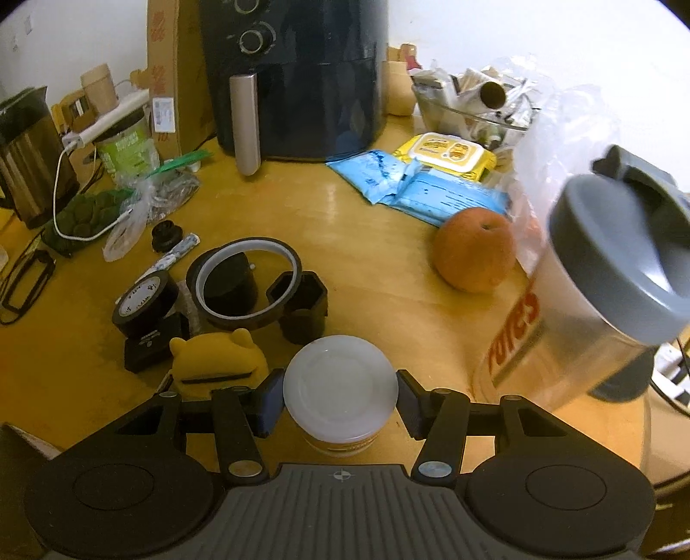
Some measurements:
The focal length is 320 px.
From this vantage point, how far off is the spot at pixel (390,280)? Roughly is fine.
about 30 cm
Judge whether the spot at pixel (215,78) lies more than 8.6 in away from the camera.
yep
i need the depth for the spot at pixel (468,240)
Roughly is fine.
about 26 cm
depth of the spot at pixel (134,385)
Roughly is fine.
about 24 cm
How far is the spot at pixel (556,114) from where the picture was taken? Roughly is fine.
about 23 cm
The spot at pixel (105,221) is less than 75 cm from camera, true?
yep
